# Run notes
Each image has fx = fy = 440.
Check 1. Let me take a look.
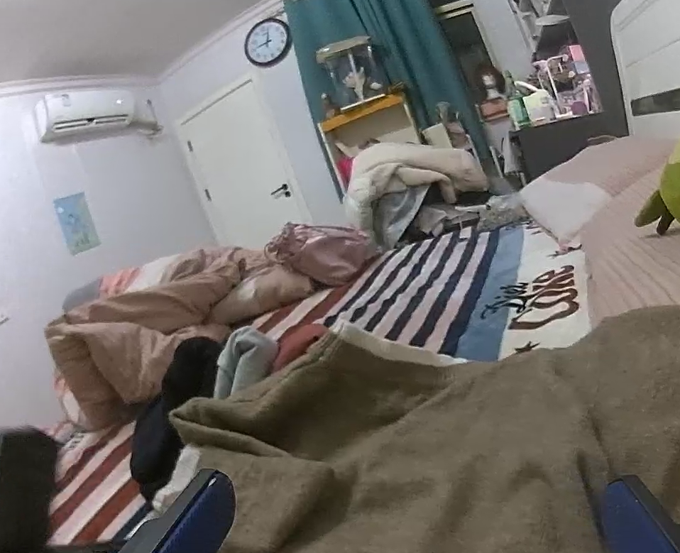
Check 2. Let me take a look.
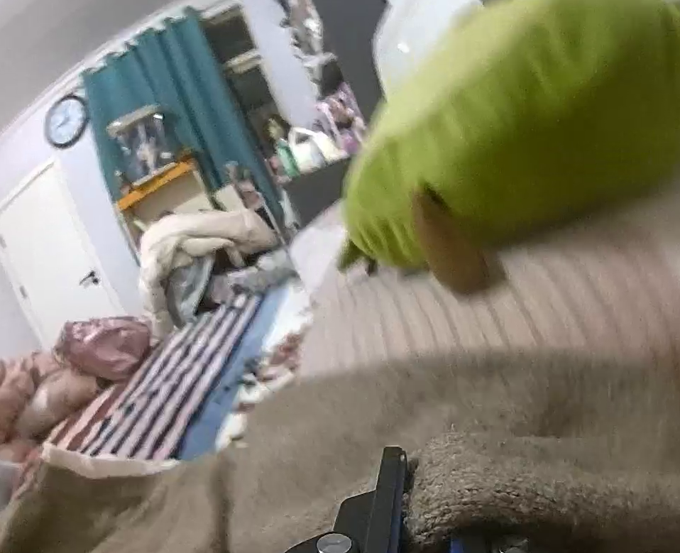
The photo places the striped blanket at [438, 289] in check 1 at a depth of 888 mm.
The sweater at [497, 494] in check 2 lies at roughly 78 mm from the camera.
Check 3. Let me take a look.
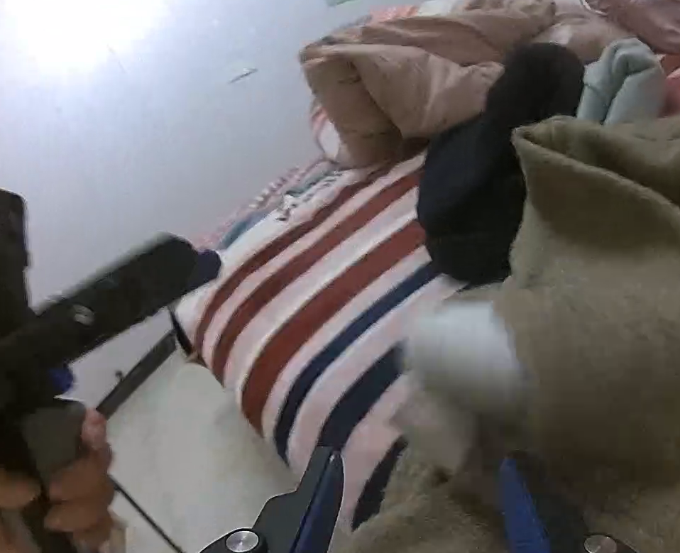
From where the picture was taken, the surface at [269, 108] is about 2339 mm away.
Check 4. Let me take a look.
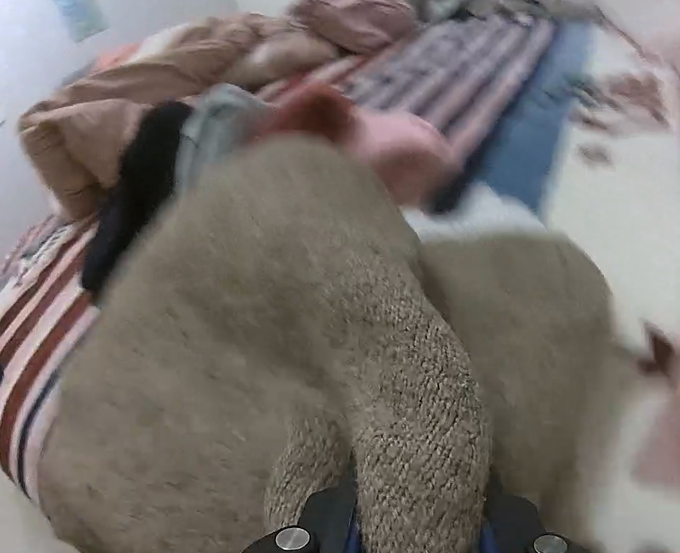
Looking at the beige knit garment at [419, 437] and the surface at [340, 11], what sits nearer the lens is the beige knit garment at [419, 437].
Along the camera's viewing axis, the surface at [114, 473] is 133 mm out.
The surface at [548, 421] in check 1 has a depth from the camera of 277 mm.
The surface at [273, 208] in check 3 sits 949 mm from the camera.
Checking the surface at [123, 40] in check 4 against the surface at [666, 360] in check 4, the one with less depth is the surface at [666, 360] in check 4.
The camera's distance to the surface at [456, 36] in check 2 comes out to 259 mm.
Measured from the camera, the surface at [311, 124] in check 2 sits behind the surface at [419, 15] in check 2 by 2193 mm.
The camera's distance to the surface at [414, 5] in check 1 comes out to 2674 mm.
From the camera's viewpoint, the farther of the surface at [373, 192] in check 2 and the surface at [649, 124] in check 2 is the surface at [373, 192] in check 2.
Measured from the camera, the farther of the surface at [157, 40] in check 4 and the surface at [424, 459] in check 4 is the surface at [157, 40] in check 4.
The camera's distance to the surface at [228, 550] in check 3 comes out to 71 mm.
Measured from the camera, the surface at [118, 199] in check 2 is 2848 mm away.
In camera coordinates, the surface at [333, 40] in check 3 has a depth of 703 mm.
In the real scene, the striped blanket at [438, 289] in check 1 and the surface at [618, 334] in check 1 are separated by 599 mm, point to point.
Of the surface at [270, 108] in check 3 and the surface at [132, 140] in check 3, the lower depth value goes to the surface at [132, 140] in check 3.
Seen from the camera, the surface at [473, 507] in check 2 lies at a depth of 77 mm.
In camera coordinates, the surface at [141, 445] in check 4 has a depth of 135 mm.
